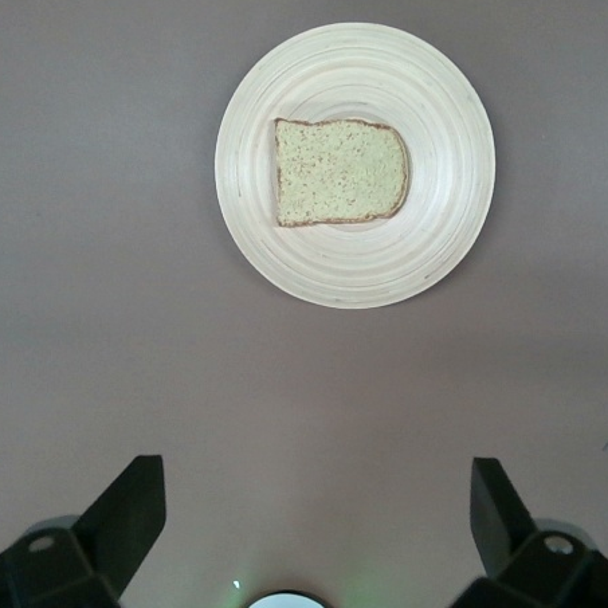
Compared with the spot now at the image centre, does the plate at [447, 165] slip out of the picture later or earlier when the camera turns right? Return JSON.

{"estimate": "later"}

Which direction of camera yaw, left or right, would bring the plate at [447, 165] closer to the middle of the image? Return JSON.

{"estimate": "right"}

